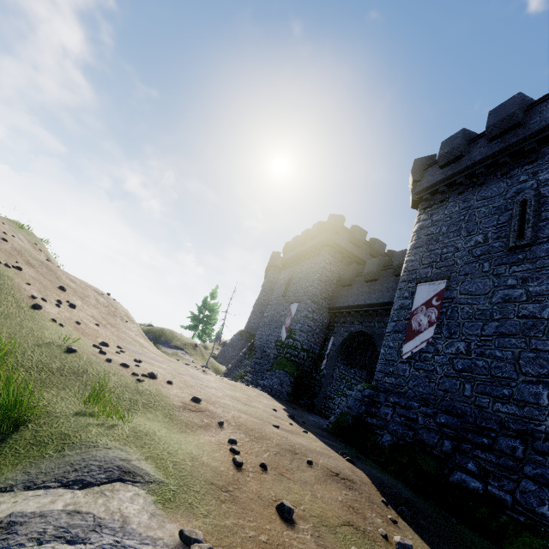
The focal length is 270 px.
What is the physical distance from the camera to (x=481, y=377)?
30.7 feet

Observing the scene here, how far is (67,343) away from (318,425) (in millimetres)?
11056

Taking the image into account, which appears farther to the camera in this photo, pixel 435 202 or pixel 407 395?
pixel 435 202

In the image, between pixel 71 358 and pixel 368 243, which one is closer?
pixel 71 358

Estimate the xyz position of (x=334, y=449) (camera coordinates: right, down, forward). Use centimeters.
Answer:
(196, 567, 891)

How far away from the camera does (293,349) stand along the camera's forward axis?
23.1 m

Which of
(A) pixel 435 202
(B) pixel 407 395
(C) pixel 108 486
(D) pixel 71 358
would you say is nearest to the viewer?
(C) pixel 108 486

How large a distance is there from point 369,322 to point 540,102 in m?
14.3

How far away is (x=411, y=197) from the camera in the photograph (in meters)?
17.1

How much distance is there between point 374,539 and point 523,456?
18.9 feet

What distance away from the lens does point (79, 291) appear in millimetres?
14320

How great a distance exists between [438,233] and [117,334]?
1668cm

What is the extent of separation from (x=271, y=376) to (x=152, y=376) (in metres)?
14.8

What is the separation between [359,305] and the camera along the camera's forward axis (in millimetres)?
21031

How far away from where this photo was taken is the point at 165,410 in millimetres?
6285

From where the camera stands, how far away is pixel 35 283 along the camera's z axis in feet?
35.3

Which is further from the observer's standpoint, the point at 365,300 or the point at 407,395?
the point at 365,300

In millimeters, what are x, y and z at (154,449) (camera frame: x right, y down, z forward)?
(-1900, 2786, 4359)

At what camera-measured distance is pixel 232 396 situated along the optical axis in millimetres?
11258

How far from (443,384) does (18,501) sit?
11.9 m

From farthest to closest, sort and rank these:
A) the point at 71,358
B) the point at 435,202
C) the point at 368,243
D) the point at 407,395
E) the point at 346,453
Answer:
the point at 368,243 > the point at 435,202 > the point at 407,395 > the point at 346,453 > the point at 71,358

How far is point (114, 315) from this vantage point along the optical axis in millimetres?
15094

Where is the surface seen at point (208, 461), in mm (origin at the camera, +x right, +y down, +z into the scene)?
(-1132, 3193, 4676)
